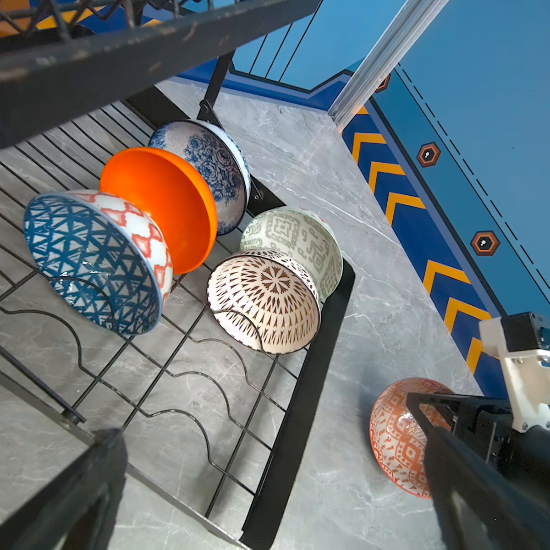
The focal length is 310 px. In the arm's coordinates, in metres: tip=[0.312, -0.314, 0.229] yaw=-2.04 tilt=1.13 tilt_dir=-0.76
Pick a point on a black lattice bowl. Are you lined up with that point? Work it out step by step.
Black lattice bowl: pixel (263, 299)
Where the gripper would land if lowered vertically: (135, 474)
Offset right in the image ~ 0.093 m
Offset up in the image ~ 0.155 m
Image right, in the arm's axes = (cos(yaw), sin(yaw)) = (cos(-2.04), sin(-2.04)) = (-0.452, -0.892)
Image up, in the arm's axes = (-sin(yaw), cos(yaw)) = (0.892, -0.452)
Move = offset right * image right + offset up * image up = 0.093 * (-0.452, -0.892) + 0.155 * (0.892, -0.452) = (0.096, -0.153) m
New position = tip + move = (0.312, -0.314) + (0.096, -0.153) = (0.408, -0.467) m
Distance to move = sqrt(0.096**2 + (-0.153)**2) = 0.181 m
Lined up (within 0.02 m)? 0.181 >= 0.02, so no
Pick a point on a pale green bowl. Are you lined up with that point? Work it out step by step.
Pale green bowl: pixel (291, 239)
Where the gripper would land if lowered vertically: (135, 474)
Offset right in the image ~ 0.118 m
Offset up in the image ~ 0.230 m
Image right, in the arm's axes = (cos(yaw), sin(yaw)) = (cos(-2.04), sin(-2.04)) = (-0.452, -0.892)
Image up, in the arm's axes = (-sin(yaw), cos(yaw)) = (0.892, -0.452)
Move = offset right * image right + offset up * image up = 0.118 * (-0.452, -0.892) + 0.230 * (0.892, -0.452) = (0.152, -0.209) m
New position = tip + move = (0.312, -0.314) + (0.152, -0.209) = (0.464, -0.523) m
Distance to move = sqrt(0.152**2 + (-0.209)**2) = 0.258 m
Lined up (within 0.02 m)? 0.258 >= 0.02, so no
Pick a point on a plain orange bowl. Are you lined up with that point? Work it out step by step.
Plain orange bowl: pixel (163, 204)
Where the gripper would land if lowered vertically: (135, 474)
Offset right in the image ~ -0.034 m (as if seen from straight overhead; perspective puts the point's pixel right of the landing spot)
Offset up in the image ~ 0.202 m
Image right, in the arm's axes = (cos(yaw), sin(yaw)) = (cos(-2.04), sin(-2.04)) = (-0.452, -0.892)
Image up, in the arm's axes = (-sin(yaw), cos(yaw)) = (0.892, -0.452)
Move = offset right * image right + offset up * image up = -0.034 * (-0.452, -0.892) + 0.202 * (0.892, -0.452) = (0.196, -0.061) m
New position = tip + move = (0.312, -0.314) + (0.196, -0.061) = (0.508, -0.375) m
Distance to move = sqrt(0.196**2 + (-0.061)**2) = 0.205 m
Lined up (within 0.02 m)? 0.205 >= 0.02, so no
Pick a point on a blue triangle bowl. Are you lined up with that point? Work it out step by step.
Blue triangle bowl: pixel (92, 261)
Where the gripper would land if lowered vertically: (135, 474)
Offset right in the image ~ -0.076 m
Offset up in the image ~ 0.149 m
Image right, in the arm's axes = (cos(yaw), sin(yaw)) = (cos(-2.04), sin(-2.04)) = (-0.452, -0.892)
Image up, in the arm's axes = (-sin(yaw), cos(yaw)) = (0.892, -0.452)
Move = offset right * image right + offset up * image up = -0.076 * (-0.452, -0.892) + 0.149 * (0.892, -0.452) = (0.167, 0.000) m
New position = tip + move = (0.312, -0.314) + (0.167, 0.000) = (0.479, -0.314) m
Distance to move = sqrt(0.167**2 + 0.000**2) = 0.167 m
Lined up (within 0.02 m)? 0.167 >= 0.02, so no
